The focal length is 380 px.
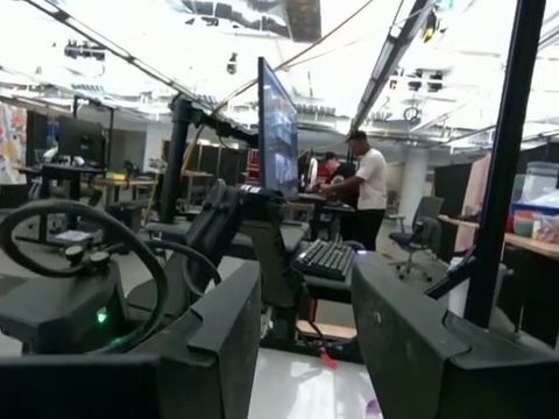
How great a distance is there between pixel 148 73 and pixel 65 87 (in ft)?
4.323

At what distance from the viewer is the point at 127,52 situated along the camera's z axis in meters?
5.019

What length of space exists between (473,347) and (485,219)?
711mm

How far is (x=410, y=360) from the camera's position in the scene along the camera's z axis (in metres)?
0.071

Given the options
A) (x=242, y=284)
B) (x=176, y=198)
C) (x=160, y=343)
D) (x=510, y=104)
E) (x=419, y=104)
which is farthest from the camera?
(x=419, y=104)

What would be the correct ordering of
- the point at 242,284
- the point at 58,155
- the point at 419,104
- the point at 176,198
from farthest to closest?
the point at 419,104 > the point at 58,155 > the point at 176,198 > the point at 242,284

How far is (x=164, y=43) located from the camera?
16.105 feet

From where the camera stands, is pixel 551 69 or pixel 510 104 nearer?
pixel 510 104

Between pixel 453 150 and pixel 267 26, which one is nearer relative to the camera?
pixel 267 26

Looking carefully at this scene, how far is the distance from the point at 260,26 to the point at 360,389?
171.97 inches

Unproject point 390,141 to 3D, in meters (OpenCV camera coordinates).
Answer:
(1.675, -1.026, 5.724)

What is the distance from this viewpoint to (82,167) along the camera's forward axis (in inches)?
164.47

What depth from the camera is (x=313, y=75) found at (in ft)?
17.199

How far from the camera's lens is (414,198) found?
5.622 m

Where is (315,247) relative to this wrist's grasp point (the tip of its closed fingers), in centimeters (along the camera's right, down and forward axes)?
(11.8, 11.6, 124.4)

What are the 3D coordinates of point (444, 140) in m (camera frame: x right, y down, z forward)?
(2.366, -0.995, 5.450)

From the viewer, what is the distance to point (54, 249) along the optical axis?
4.132 meters

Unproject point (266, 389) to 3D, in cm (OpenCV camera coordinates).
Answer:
(-2.2, 28.8, 59.9)

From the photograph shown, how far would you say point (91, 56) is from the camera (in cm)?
533.8

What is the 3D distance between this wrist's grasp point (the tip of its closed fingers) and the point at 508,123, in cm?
69.8

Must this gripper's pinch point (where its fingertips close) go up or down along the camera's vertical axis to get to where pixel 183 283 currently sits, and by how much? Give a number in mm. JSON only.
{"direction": "down", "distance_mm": 57}

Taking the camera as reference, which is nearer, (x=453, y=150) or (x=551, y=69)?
(x=551, y=69)

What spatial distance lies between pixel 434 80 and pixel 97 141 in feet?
14.798

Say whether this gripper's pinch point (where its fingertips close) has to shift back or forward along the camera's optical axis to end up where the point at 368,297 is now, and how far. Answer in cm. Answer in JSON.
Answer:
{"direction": "back", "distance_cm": 1.9}

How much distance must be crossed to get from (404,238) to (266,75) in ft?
14.005

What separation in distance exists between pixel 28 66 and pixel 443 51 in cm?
579.9

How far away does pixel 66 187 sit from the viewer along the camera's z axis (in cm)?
445.9
